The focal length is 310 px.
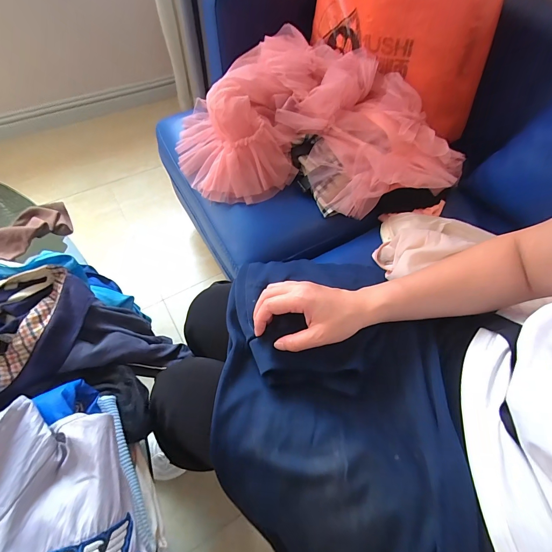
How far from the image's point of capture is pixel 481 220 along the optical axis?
1.926 feet

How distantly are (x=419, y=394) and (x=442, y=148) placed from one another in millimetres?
448

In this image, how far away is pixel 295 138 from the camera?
2.023 ft

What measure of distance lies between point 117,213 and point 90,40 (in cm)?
89.4

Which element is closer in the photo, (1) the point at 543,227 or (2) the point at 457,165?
(1) the point at 543,227

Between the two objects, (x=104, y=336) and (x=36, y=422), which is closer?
(x=36, y=422)

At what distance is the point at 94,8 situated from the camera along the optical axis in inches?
49.72

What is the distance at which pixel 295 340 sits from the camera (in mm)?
345

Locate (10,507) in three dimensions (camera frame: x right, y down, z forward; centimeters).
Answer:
(-20.9, 18.2, 24.3)

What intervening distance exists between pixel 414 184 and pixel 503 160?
0.549 ft

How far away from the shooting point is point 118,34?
52.45 inches

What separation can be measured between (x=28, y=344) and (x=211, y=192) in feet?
1.22

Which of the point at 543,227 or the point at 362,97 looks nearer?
the point at 543,227

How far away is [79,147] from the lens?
1.31 meters

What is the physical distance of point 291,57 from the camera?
0.60 metres

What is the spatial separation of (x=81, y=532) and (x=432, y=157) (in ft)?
2.25

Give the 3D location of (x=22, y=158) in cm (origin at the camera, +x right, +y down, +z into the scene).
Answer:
(-99.6, -46.2, 121.5)

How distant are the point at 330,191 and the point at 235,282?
28.7 cm

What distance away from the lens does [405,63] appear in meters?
0.60

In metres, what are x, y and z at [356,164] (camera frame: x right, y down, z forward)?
(0.152, -0.210, 0.585)

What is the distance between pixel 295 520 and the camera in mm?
311

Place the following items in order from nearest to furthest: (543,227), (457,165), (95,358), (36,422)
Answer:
(36,422), (543,227), (95,358), (457,165)

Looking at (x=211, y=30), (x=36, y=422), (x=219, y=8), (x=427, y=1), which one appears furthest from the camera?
(x=211, y=30)
